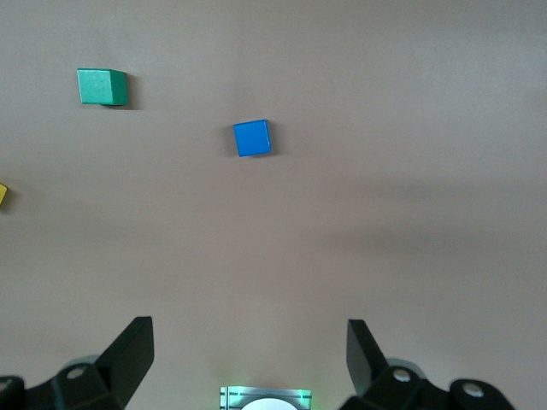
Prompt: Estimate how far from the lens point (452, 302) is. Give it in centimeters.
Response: 63.2 cm

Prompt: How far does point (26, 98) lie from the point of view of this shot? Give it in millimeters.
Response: 533 mm

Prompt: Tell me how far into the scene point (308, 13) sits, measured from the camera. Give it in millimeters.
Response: 496 mm

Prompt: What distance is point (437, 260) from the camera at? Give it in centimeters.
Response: 60.8 cm

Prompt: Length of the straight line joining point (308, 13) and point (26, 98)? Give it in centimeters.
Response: 47.3 cm

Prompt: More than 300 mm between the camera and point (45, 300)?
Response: yep

